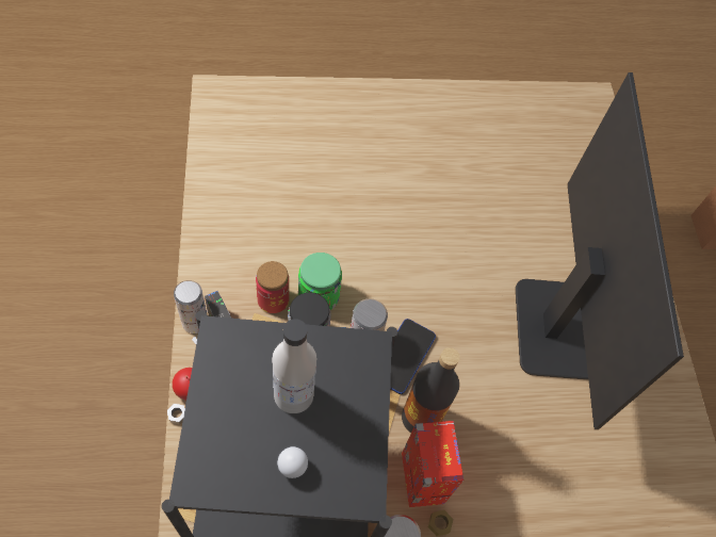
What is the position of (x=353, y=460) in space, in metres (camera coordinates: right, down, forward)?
(-0.007, 0.280, 1.092)

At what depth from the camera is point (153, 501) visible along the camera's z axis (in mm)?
2011

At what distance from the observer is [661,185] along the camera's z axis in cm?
268.9

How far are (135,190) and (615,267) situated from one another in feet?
5.63

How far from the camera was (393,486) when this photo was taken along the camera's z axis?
138.2cm

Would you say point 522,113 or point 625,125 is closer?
point 625,125

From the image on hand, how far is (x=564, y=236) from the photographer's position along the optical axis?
1.69 m

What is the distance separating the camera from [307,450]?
3.589 ft

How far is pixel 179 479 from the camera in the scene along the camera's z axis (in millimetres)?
1058

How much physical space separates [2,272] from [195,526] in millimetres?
1366

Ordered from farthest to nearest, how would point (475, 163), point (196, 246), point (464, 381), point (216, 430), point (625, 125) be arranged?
point (475, 163)
point (196, 246)
point (464, 381)
point (625, 125)
point (216, 430)

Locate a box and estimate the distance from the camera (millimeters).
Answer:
(432, 464), 1228 millimeters

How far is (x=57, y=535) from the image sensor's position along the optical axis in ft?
6.39

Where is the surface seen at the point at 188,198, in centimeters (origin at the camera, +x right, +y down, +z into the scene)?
(-37.5, -15.4, 165.7)

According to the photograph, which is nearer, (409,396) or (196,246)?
(409,396)

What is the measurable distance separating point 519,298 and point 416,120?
1.713 feet

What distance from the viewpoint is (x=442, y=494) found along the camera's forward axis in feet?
4.27

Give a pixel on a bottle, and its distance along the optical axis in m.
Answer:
(433,391), 1.258 m

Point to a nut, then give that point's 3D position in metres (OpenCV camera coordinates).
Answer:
[445, 518], at (0.158, 0.449, 1.349)

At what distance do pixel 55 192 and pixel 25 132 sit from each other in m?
0.28
